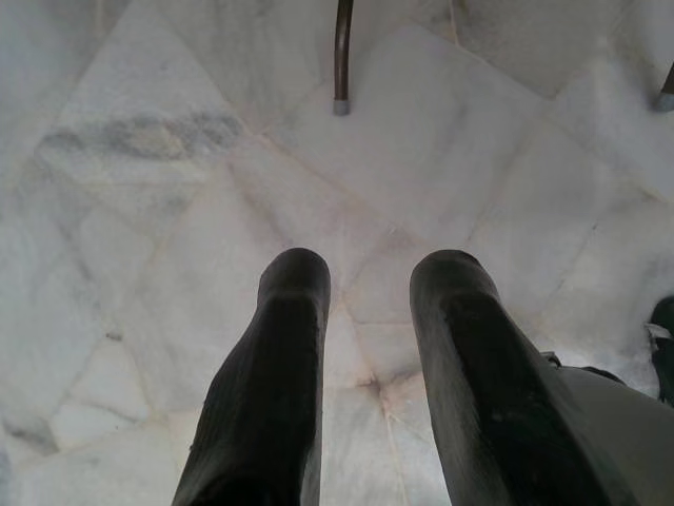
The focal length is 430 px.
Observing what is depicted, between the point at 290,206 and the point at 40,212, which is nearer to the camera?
the point at 290,206

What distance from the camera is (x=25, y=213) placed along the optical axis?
2.491ft

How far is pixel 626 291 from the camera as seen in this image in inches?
22.78

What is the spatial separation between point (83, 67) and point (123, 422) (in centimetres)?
60.5

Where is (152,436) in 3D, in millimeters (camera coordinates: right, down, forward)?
(-302, 297, 706)

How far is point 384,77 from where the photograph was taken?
641 mm

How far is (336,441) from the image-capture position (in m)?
0.643

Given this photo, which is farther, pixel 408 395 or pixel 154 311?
pixel 154 311

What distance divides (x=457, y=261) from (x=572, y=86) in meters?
0.632

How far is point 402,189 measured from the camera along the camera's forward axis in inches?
24.85

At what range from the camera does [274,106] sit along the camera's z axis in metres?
0.670

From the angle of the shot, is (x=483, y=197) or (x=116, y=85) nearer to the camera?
(x=483, y=197)

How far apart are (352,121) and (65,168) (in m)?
0.501

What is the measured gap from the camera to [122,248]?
2.361ft

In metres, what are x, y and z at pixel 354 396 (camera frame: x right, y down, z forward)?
(0.023, 0.210, 0.640)

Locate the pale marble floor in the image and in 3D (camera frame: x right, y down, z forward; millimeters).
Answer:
(158,158), at (-293, -155, 708)

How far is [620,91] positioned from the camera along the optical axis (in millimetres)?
588

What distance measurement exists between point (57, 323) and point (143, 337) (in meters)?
0.168
